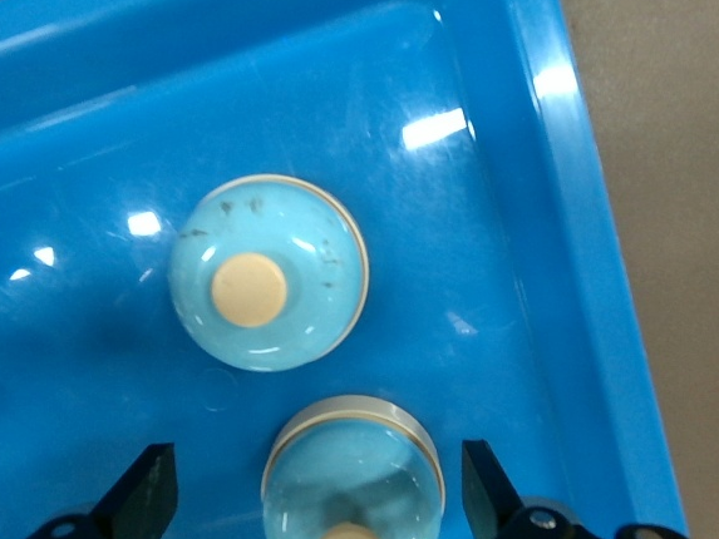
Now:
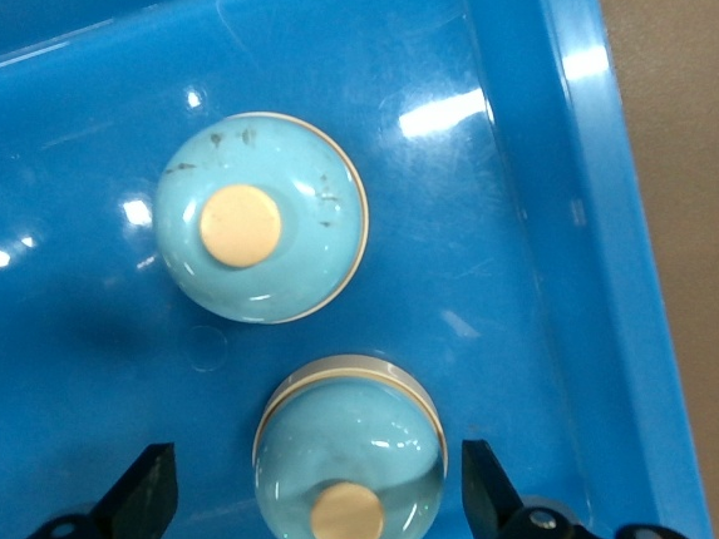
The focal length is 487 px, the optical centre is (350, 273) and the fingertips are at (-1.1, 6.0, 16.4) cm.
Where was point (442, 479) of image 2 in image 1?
[439, 514]
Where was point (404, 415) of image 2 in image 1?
[402, 455]
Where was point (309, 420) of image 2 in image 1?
[315, 461]
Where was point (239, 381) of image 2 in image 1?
[248, 417]
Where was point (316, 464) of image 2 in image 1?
[320, 504]
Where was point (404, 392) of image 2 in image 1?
[403, 433]
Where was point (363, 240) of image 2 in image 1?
[364, 289]
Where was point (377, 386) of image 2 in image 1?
[377, 428]
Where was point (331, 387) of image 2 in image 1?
[336, 429]
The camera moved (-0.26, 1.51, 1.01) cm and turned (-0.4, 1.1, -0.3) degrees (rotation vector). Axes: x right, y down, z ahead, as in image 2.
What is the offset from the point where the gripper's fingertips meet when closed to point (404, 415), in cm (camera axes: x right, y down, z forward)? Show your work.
Match in image 1: (402, 455)
Lens distortion: small
Without the rotation = (402, 455) rotated by (0.4, -1.1, 0.3) degrees = (392, 451)
Shift in y = 451 - 415 = 36 px
Pixels from centre = 451 - 273 = 178 px
Depth = (focal length × move down - pixels from centre × move ahead) / shift = (487 × 1.51 - 178 × 1.01) / 36 = (735.37 - 179.78) / 36 = 555.59 / 36 = 15.4 cm
Right of the camera = (x - centre x) × depth / focal length = (404 - 350) × 15.4 / 487 = 1.7 cm
Down from the camera = (y - centre y) × depth / focal length = (415 - 273) × 15.4 / 487 = 4.5 cm
Offset = (right, down, depth) - fingertips = (1.7, 4.5, 15.4) - (-1.1, 6.0, 16.4) = (2.8, -1.5, -1.0) cm
Between the fingers? maybe
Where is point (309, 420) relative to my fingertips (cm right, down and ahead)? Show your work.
Match in image 1: (315, 461)
Lens distortion: small
Without the rotation = (315, 461) rotated by (0.4, -1.1, 0.3) degrees = (305, 457)
Shift in y = 457 - 420 = 37 px
Pixels from centre = 457 - 273 = 184 px
Depth = (focal length × move down - pixels from centre × move ahead) / shift = (487 × 1.51 - 184 × 1.01) / 37 = (735.37 - 185.84) / 37 = 549.53 / 37 = 14.9 cm
Right of the camera = (x - centre x) × depth / focal length = (309 - 350) × 14.9 / 487 = -1.3 cm
Down from the camera = (y - centre y) × depth / focal length = (420 - 273) × 14.9 / 487 = 4.5 cm
Offset = (right, down, depth) - fingertips = (-1.3, 4.5, 14.9) - (-1.1, 6.0, 16.4) = (-0.2, -1.5, -1.5) cm
Between the fingers? maybe
